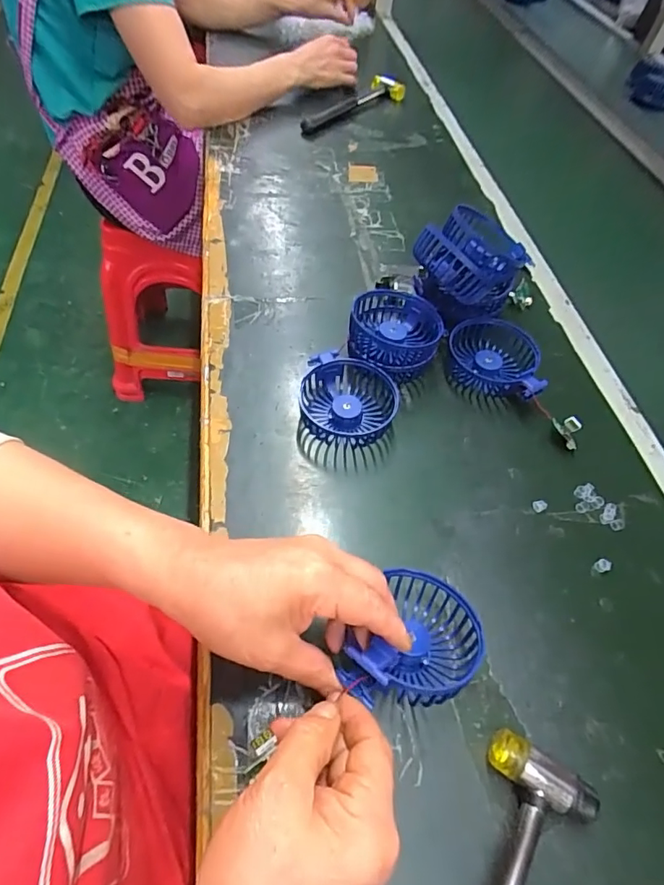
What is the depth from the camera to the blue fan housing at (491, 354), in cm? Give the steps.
Opposite edges: (446, 360), (540, 360)
Actual size across the view ≈ 9.6 cm
Size in pixels = 540 - 446 = 94 px
Focal length ≈ 490 px
Depth = focal length × actual size / size in pixels = 490 × 9.6 / 94 = 50.0 cm
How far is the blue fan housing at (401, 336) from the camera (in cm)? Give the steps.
Opposite edges: (348, 333), (444, 333)
Actual size across the view ≈ 9.6 cm
Size in pixels = 444 - 348 = 96 px
Depth = focal length × actual size / size in pixels = 490 × 9.6 / 96 = 49.0 cm
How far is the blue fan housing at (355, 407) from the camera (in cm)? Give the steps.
Opposite edges: (299, 401), (399, 401)
Actual size across the view ≈ 9.4 cm
Size in pixels = 399 - 299 = 100 px
Depth = focal length × actual size / size in pixels = 490 × 9.4 / 100 = 46.1 cm
